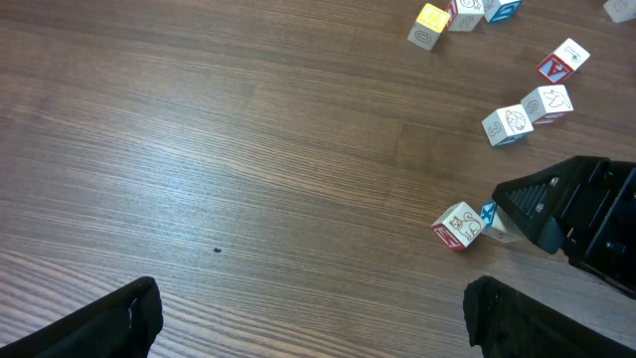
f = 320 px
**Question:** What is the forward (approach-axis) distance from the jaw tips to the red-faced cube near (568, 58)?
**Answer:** 294 mm in the pointing direction.

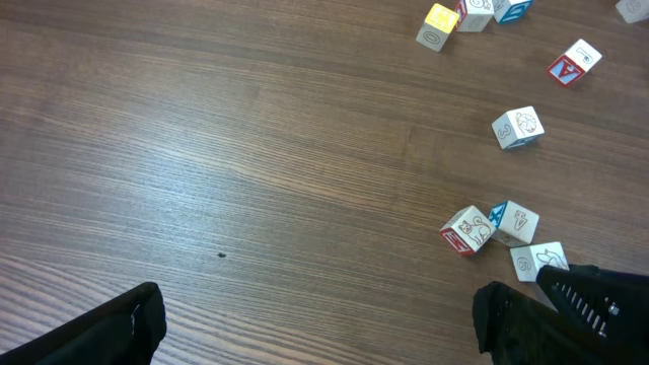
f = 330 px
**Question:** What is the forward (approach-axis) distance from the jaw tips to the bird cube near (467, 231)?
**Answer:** 167 mm in the pointing direction.

